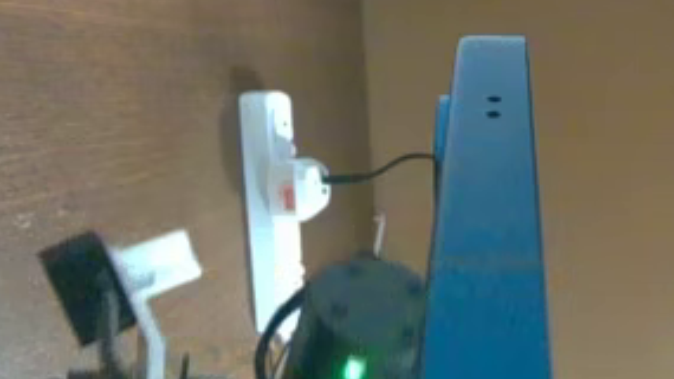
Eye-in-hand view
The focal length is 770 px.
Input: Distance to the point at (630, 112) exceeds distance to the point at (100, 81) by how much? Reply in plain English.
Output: Roughly 44.6 cm farther from the camera.
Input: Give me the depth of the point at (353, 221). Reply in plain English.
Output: About 96.5 cm.
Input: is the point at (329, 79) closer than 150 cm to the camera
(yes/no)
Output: Yes.
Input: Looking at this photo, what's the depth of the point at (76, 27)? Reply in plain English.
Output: 47.3 cm from the camera.
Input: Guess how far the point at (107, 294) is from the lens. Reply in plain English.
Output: About 32.5 cm.
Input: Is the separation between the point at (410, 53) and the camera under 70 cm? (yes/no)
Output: No.
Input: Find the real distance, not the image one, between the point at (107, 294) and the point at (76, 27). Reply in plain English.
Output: ~20.5 cm
